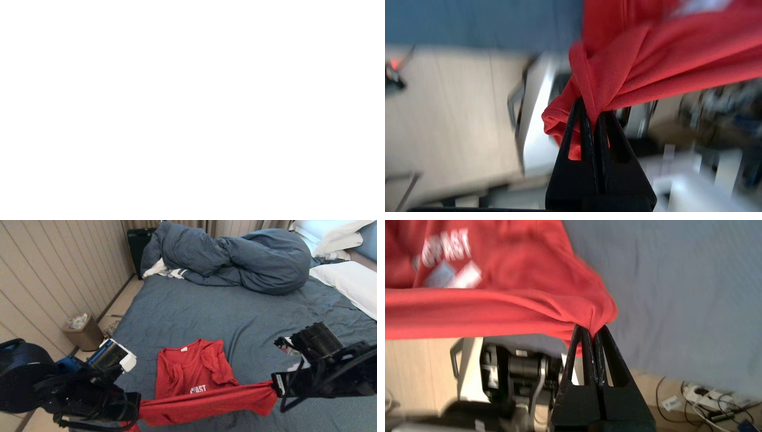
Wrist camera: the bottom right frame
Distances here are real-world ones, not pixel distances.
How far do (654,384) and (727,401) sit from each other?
33.7 cm

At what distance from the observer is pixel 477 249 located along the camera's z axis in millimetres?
207

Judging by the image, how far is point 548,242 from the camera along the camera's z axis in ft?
0.706

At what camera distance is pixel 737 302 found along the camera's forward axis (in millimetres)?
245

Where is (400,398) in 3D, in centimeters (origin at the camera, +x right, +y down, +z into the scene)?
(-117.9, 48.8, 127.8)

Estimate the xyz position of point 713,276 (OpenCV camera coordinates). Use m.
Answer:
(0.174, -0.061, 0.234)

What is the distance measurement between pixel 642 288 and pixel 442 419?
40.8 cm

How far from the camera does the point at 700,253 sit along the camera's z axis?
224 millimetres

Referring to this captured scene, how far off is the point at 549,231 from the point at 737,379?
355 mm

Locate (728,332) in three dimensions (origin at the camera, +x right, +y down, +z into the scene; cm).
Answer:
(21.6, 0.9, 26.1)

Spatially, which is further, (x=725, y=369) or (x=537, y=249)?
(x=725, y=369)

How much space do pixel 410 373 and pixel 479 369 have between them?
31.53 inches

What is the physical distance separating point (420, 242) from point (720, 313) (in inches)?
14.86

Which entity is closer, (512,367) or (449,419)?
(449,419)

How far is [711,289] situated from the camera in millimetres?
240

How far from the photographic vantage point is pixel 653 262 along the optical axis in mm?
233

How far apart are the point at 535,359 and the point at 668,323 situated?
0.556m

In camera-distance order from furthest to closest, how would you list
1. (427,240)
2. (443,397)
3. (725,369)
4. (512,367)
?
(443,397) > (512,367) > (725,369) > (427,240)

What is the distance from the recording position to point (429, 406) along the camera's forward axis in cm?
126.2

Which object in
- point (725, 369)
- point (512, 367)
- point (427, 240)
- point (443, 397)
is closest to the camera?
point (427, 240)

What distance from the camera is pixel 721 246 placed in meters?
0.221

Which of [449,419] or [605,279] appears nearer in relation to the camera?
[605,279]

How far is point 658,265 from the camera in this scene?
23.4 centimetres
